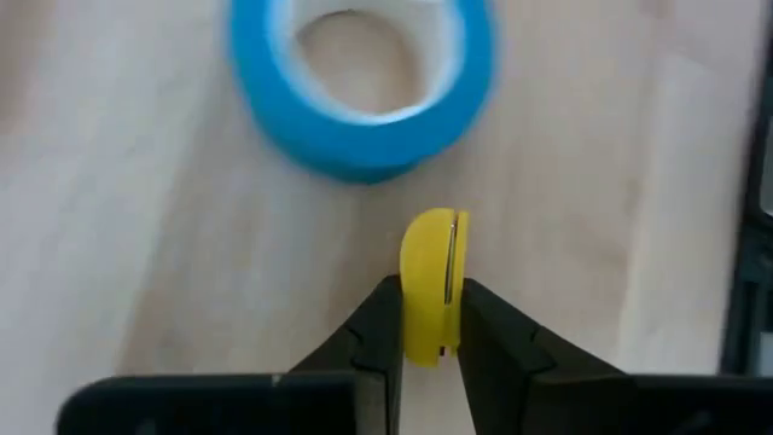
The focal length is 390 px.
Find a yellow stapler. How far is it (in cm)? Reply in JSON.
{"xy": [431, 280], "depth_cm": 9.3}
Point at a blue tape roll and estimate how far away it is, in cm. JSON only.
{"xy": [362, 85], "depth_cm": 10.1}
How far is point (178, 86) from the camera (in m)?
0.092
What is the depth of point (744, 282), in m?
0.125
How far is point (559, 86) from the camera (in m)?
0.113
